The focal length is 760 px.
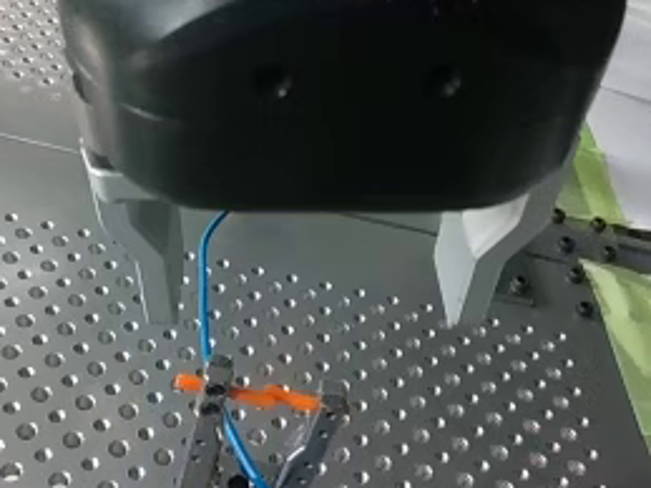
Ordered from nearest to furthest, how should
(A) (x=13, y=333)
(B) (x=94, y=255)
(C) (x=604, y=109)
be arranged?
(A) (x=13, y=333), (B) (x=94, y=255), (C) (x=604, y=109)

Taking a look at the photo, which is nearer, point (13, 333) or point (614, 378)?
point (13, 333)

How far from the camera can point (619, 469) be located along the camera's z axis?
395 mm

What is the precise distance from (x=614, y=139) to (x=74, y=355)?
1.592ft

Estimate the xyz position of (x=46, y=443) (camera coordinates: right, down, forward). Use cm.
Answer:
(-11.9, 8.6, 31.7)

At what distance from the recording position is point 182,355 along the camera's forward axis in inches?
14.82

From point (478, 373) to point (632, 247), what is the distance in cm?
19.7

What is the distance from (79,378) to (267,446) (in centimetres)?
9.3

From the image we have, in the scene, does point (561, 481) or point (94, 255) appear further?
point (94, 255)

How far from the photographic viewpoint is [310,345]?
1.311 ft

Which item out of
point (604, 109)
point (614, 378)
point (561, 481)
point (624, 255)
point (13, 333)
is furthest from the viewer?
point (604, 109)

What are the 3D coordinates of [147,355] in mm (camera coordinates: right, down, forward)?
(-87, 55, 365)

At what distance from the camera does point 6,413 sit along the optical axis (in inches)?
12.69

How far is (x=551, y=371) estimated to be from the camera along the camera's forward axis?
17.13 inches

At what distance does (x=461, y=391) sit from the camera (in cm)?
40.4

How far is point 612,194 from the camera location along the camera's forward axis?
587mm

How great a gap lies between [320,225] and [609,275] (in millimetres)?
189

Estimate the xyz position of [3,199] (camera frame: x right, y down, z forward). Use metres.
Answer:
(-0.181, -0.025, 0.418)

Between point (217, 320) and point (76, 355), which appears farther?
point (217, 320)

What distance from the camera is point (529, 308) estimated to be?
0.468 m

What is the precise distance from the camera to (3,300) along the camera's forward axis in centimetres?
36.7

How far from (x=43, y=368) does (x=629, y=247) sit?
40.0 cm
